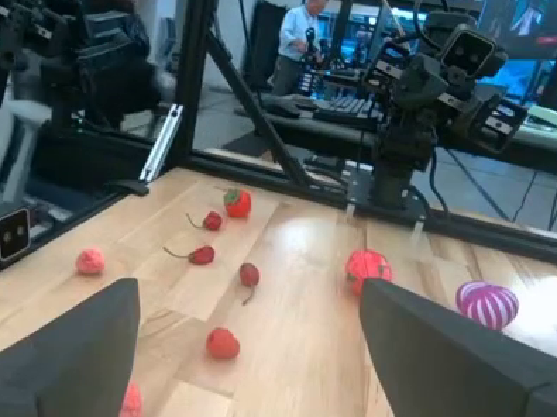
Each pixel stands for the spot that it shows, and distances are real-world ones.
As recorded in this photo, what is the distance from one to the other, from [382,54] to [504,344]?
543 mm

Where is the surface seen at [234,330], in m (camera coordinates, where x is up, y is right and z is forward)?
(-0.108, -0.040, 0.402)

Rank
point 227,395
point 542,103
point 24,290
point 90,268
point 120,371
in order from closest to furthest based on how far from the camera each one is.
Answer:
point 120,371 → point 227,395 → point 24,290 → point 90,268 → point 542,103

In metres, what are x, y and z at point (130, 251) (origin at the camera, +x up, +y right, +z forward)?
(-0.047, -0.164, 0.487)

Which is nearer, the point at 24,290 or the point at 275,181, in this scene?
the point at 24,290

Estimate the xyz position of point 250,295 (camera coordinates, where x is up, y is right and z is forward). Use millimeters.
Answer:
(-88, -30, 462)

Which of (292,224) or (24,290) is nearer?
(24,290)

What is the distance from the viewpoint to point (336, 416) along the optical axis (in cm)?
33.6

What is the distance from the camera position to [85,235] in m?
0.496

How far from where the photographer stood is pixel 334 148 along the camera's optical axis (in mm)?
1093

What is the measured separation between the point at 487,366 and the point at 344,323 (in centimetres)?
39.9

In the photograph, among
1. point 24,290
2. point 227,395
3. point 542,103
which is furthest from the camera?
point 542,103

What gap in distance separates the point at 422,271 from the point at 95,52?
0.610 metres

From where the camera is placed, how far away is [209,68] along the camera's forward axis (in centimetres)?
80.0

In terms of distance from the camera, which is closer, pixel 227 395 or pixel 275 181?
pixel 227 395

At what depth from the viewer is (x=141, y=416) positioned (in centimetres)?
28.9

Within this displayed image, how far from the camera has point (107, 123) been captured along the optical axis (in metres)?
0.861

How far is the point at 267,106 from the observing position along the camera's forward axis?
117.5 cm

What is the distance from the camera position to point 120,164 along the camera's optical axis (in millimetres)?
820

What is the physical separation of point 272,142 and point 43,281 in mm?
463

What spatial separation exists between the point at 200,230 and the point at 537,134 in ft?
2.530

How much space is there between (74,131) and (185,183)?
276mm

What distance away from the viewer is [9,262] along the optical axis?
1.312 ft
